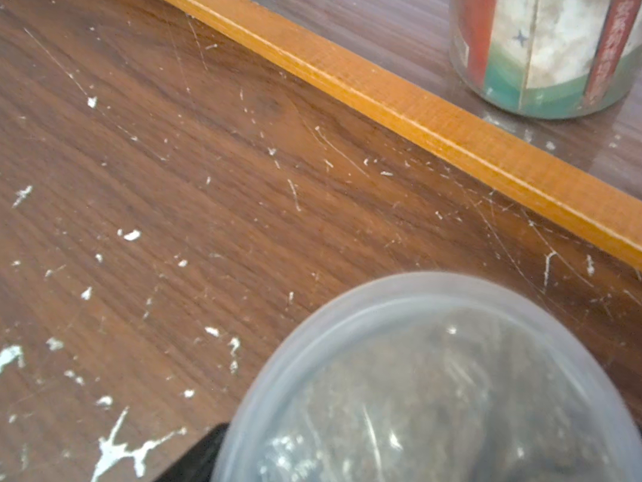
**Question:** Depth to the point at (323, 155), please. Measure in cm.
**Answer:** 17.9 centimetres

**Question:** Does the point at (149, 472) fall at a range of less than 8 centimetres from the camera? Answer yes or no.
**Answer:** no

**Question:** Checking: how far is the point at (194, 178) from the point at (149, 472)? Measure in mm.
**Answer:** 103 millimetres

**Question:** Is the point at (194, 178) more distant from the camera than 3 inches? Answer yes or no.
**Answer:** yes

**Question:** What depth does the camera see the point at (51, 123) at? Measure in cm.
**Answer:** 22.0 centimetres

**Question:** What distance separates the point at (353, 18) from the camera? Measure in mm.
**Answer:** 200 millimetres

